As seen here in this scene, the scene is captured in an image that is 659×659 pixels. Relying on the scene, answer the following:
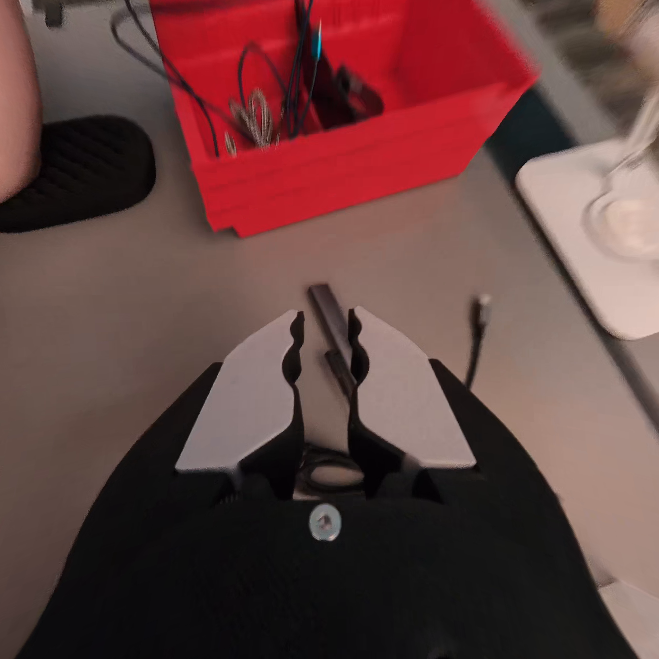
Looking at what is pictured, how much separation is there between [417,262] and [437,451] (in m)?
0.258

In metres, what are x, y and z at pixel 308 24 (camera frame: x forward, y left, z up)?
(0.270, 0.020, 0.298)

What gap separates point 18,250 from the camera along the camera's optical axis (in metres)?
0.283

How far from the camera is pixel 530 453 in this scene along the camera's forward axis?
0.795 ft

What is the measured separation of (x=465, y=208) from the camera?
31.4 cm

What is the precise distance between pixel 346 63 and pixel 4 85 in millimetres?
342

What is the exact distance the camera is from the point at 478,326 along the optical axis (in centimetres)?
27.2

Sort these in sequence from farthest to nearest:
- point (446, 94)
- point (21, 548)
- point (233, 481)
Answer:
point (446, 94)
point (21, 548)
point (233, 481)

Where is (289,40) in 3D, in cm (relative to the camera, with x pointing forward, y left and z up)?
(30.5, 4.4, 31.9)

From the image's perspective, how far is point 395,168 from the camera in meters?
0.269

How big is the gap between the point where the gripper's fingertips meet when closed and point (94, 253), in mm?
288

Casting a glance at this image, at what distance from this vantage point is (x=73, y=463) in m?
0.228

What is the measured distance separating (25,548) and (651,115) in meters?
0.641

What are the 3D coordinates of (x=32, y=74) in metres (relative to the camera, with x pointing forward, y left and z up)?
(0.257, 0.276, 0.237)

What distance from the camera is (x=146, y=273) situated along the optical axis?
0.921ft

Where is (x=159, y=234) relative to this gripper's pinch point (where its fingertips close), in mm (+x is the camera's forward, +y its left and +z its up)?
(149, 180, 95)

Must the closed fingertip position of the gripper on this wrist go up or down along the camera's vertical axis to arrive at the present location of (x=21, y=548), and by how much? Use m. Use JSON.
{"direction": "down", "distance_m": 0.173}

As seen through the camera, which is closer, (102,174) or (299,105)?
(102,174)

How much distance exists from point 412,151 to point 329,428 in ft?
0.857

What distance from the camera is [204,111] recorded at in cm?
30.3

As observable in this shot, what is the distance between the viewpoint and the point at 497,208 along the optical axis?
0.315 m

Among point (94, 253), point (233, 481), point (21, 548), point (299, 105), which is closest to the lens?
point (233, 481)

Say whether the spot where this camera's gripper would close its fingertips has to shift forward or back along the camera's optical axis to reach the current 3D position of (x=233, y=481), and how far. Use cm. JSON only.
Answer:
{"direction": "back", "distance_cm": 8.2}

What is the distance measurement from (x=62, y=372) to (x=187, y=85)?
12.09 inches

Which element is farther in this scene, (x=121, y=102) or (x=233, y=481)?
(x=121, y=102)

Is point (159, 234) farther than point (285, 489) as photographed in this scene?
Yes

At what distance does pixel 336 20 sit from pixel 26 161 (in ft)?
1.161
